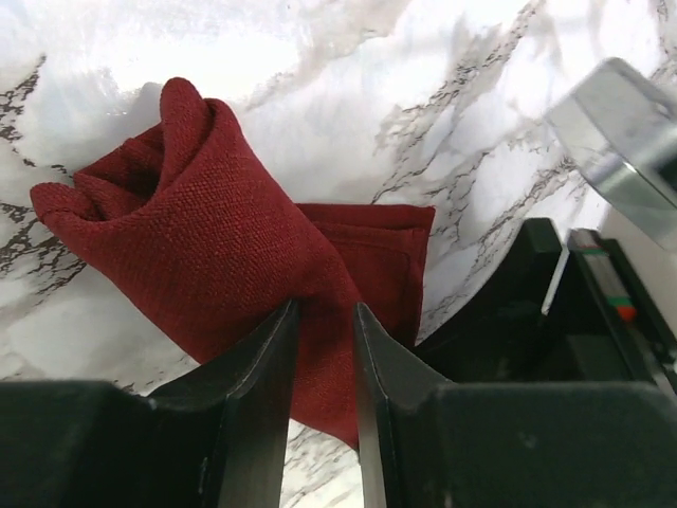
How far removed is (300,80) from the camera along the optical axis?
15.1 cm

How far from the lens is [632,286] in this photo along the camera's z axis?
0.13m

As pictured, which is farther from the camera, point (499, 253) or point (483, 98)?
point (499, 253)

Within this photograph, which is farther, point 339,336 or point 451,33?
point 451,33

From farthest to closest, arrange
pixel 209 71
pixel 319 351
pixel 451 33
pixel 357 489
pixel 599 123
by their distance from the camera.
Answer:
pixel 357 489, pixel 451 33, pixel 319 351, pixel 209 71, pixel 599 123

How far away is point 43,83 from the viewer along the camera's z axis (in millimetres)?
109

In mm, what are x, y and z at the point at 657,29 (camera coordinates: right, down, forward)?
(229, -167, 298)

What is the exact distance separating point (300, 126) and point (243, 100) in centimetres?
2.4

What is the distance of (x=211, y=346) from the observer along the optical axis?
0.443 feet

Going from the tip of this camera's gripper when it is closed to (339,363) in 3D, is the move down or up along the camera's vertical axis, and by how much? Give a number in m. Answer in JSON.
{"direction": "down", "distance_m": 0.023}

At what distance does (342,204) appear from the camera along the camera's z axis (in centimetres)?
17.6

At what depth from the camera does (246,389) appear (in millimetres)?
74

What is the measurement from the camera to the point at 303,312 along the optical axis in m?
0.15

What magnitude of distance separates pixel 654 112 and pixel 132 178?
139 millimetres

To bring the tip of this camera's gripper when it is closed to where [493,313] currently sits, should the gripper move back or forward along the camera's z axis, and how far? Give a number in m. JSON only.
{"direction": "forward", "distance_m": 0.022}

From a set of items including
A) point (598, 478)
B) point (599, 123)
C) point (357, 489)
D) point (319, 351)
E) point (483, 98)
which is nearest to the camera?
point (598, 478)

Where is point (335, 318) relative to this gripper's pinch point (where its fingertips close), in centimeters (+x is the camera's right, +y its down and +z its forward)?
(0.4, 0.4, 1.0)

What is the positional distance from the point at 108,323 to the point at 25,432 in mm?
118

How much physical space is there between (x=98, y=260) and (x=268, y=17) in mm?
95

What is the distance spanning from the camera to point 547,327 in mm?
170

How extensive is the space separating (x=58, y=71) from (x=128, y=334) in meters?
0.08

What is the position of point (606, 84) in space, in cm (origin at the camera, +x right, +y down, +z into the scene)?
(7.3, -4.8, 11.2)

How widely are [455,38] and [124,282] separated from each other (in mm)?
172

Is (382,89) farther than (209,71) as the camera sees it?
Yes

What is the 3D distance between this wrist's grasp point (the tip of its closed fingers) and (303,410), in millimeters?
47

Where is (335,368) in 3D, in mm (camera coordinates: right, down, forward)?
(-2, 43, 164)

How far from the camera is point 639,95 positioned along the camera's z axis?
0.10 meters
